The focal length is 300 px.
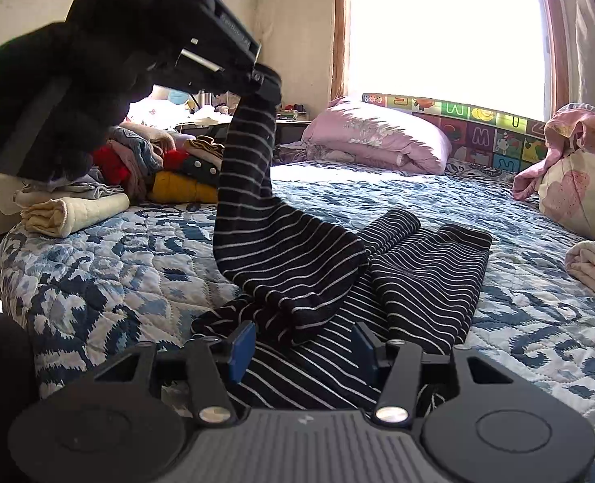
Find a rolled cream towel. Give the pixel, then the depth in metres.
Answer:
[73,213], 0.379 metres

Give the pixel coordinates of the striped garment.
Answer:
[420,274]

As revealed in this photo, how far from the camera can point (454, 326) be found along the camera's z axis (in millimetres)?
202

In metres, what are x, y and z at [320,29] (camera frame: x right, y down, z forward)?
(0.160, -1.552, 1.798)

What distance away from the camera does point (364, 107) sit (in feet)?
4.309

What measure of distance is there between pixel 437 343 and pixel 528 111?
1864 mm

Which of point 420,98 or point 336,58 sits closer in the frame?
point 420,98

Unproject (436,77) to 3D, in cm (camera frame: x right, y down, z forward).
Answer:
(84.7, -102.5, 151.3)

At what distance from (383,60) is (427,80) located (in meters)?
0.322

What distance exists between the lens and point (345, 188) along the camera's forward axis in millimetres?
811

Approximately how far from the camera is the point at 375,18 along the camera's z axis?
1.584m

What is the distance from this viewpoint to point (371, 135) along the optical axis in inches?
48.60

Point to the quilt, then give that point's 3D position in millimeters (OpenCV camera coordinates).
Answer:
(117, 266), at (-213, 27, 310)

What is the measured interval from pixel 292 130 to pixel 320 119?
0.827 m

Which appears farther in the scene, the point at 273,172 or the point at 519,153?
the point at 519,153

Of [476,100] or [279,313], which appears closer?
[279,313]

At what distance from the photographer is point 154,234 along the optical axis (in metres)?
0.417

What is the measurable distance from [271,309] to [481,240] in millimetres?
340

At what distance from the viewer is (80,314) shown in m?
0.225

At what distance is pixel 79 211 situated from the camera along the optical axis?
39.6cm
